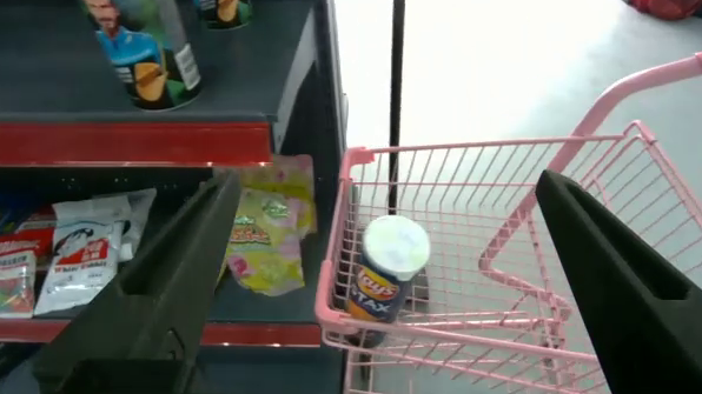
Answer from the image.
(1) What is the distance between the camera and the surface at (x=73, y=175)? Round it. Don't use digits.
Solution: eighty-four centimetres
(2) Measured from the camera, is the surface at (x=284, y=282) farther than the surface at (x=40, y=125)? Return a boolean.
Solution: true
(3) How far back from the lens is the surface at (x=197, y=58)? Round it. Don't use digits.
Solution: forty-three centimetres
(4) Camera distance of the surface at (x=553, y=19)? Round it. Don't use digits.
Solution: two hundred sixty-four centimetres
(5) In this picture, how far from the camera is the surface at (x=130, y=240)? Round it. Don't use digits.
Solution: seventy-seven centimetres
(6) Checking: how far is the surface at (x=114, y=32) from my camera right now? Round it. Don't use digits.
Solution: thirty centimetres
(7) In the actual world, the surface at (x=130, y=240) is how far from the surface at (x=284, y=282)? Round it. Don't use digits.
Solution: thirty-four centimetres
